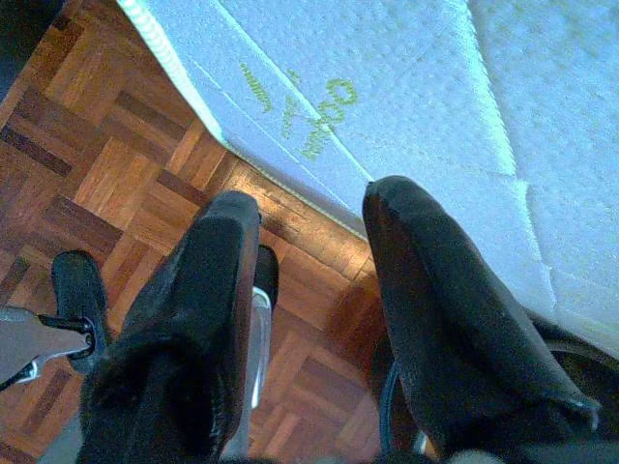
The point at column 421, row 78 is at a depth of 14.2 cm.
distance from the point at column 455, row 17 to the point at column 292, row 390 is roughly 69.7 cm
From the lens, the point at column 504, row 188 is about 18.6 cm away.
The distance from the camera to the point at column 459, row 185 is 20.8 cm.
Seen from the camera, the point at column 165, row 201 lies at a depth of 66.6 cm.
As the crow flies, the point at column 459, row 185 to the point at column 421, row 78 is 8.4 cm.
Comparing the point at column 292, row 390 and the point at column 566, row 130, the more distant object is the point at column 292, row 390.
The point at column 455, row 17 appears at a camera distance of 11.4 cm.
